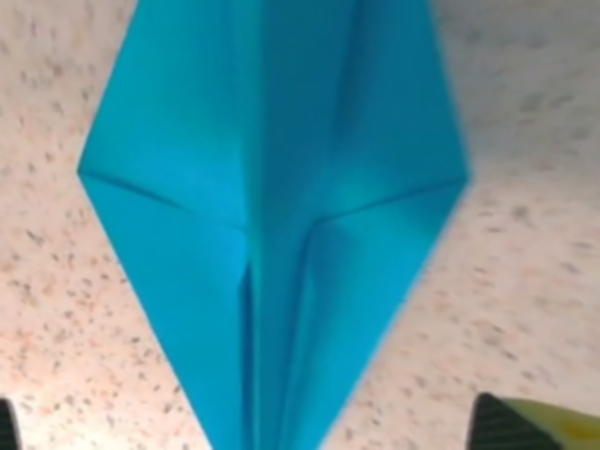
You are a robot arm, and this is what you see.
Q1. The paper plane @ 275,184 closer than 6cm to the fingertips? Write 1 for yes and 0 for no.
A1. 0

